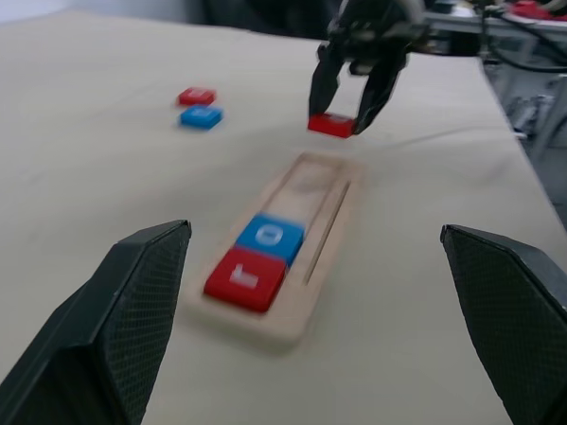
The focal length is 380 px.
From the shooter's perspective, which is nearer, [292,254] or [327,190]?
[292,254]

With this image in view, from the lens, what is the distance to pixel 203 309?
0.526 ft

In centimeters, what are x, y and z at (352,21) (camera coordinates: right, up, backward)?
(5.0, 13.8, -26.7)

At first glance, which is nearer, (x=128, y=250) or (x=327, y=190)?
(x=128, y=250)

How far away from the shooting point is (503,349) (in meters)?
0.073

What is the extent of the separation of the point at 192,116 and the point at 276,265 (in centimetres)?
21.2

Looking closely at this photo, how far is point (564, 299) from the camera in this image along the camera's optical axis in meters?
0.062

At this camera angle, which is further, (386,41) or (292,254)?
(386,41)

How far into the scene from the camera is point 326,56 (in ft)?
0.954

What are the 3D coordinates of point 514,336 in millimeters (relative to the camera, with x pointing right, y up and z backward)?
(44, -24, -69)

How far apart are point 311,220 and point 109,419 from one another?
0.544 ft

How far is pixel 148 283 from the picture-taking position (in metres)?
0.072

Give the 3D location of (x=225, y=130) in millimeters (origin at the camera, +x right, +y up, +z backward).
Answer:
(-52, 74, -335)

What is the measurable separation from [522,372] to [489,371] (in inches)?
0.45

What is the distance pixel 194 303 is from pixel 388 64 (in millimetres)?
223

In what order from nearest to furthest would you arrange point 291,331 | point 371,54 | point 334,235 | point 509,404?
point 509,404 → point 291,331 → point 334,235 → point 371,54

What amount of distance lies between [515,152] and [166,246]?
13.68 inches

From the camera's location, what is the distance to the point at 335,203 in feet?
0.779

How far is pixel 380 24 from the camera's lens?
0.853 ft

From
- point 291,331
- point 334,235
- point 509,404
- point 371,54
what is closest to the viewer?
point 509,404

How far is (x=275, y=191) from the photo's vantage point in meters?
0.248

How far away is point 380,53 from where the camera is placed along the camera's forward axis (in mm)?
275

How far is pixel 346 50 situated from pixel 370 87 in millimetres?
33
